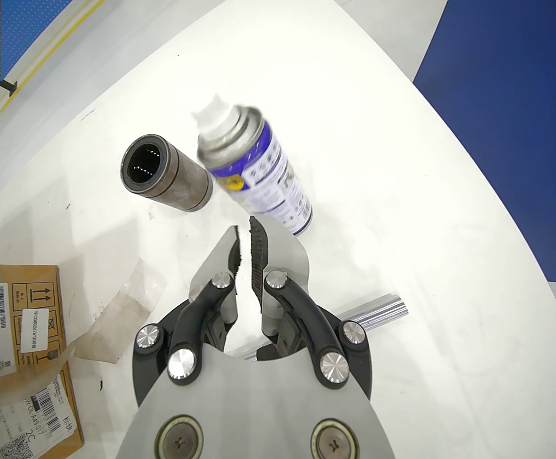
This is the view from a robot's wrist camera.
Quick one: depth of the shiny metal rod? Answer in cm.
16

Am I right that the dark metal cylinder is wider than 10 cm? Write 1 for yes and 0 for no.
0

